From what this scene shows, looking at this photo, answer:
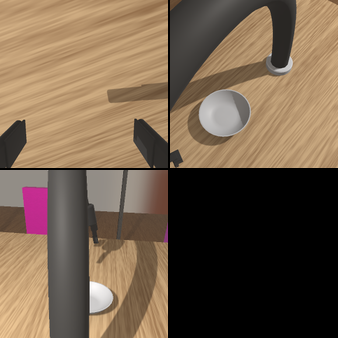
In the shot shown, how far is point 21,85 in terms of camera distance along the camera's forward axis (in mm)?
192

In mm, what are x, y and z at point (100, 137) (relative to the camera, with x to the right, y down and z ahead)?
(25, 80, 237)

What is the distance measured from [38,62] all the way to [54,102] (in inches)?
2.17

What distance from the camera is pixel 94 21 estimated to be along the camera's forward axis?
0.584 ft

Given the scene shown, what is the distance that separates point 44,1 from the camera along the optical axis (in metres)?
0.164

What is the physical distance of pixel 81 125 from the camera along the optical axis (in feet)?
0.737

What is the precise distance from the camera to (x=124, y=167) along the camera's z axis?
266 millimetres

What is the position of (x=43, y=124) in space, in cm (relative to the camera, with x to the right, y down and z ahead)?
(-5.5, 5.6, 21.6)

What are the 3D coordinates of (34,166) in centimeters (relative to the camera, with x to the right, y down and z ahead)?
(-7.6, 12.5, 24.0)

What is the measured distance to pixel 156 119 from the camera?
0.239 m

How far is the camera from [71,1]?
6.60 inches

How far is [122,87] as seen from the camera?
0.696 ft

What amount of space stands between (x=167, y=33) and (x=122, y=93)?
9.2 centimetres

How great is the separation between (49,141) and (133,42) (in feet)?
0.578

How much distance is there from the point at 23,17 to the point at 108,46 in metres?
0.100

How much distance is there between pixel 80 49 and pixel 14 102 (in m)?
0.105

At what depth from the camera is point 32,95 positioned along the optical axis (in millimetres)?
199
